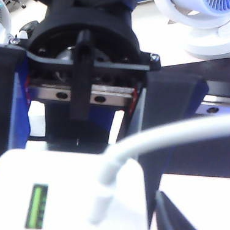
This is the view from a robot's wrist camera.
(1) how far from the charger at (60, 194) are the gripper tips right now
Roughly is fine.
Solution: About 2 centimetres
